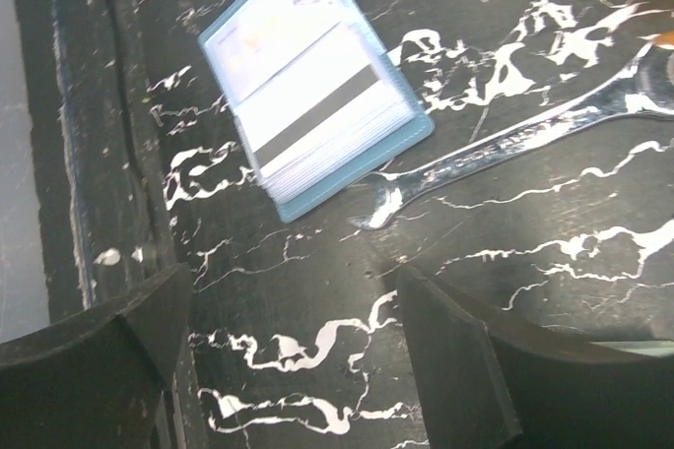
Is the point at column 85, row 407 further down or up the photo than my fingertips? down
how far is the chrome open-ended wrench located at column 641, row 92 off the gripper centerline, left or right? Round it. right 6 inches
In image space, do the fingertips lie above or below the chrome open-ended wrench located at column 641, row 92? below
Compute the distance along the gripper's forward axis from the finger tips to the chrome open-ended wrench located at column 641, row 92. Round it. 3 inches
